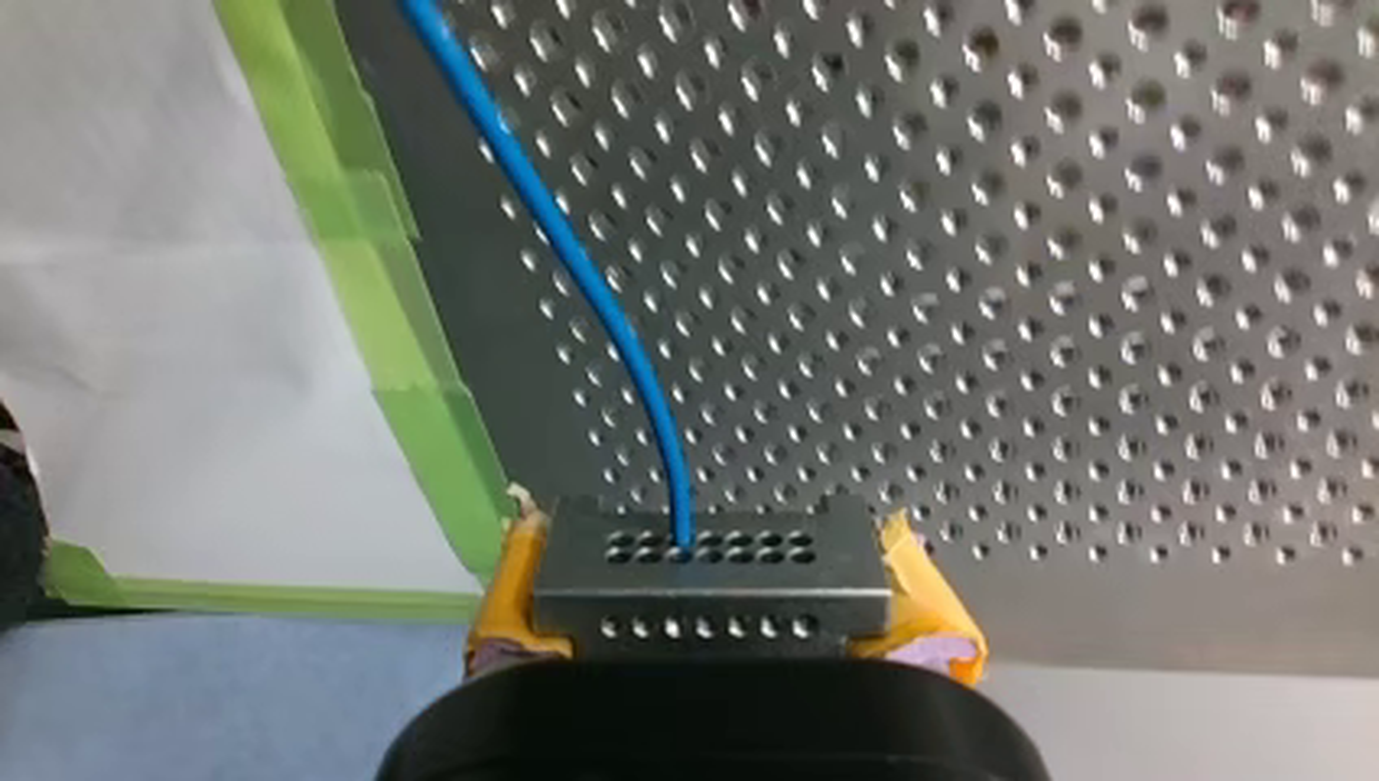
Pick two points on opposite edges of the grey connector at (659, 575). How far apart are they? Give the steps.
Physical span ≈ 4.4 cm
Edges: (535, 575), (886, 575)
Span in pixels = 886 − 535 = 351 px
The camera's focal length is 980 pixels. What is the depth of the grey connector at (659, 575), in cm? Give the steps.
Depth = focal length × physical span ÷ span in pixels = 980 × 4.4 ÷ 351 = 12.3 cm
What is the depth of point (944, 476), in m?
0.352
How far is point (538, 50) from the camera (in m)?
0.289
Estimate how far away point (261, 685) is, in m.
0.565
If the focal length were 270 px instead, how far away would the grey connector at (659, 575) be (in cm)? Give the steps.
Depth = focal length × physical span ÷ span in pixels = 270 × 4.4 ÷ 351 = 3.4 cm
